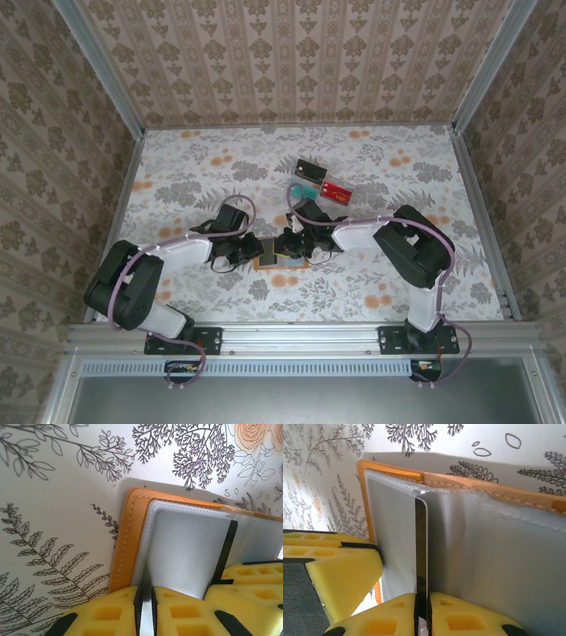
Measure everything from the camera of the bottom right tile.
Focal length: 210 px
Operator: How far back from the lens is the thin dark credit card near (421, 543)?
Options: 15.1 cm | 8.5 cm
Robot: 8.5 cm
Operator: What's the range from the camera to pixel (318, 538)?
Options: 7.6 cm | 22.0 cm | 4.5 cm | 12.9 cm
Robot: 12.9 cm
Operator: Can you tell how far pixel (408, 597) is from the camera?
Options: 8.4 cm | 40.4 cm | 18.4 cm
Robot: 8.4 cm
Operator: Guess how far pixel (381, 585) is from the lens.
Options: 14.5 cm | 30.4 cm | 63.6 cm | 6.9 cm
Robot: 14.5 cm
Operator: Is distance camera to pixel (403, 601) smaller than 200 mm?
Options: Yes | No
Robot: Yes
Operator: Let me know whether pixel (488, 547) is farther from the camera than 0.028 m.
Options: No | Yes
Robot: Yes
